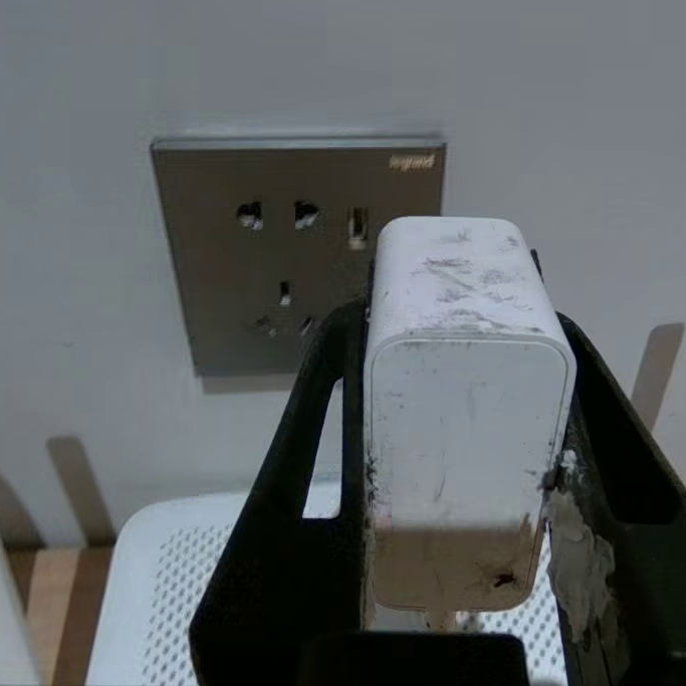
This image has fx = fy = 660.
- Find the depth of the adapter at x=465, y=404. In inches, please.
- 3.7 in
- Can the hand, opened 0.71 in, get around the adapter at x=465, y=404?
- No
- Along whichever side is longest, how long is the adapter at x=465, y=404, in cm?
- 6.9 cm
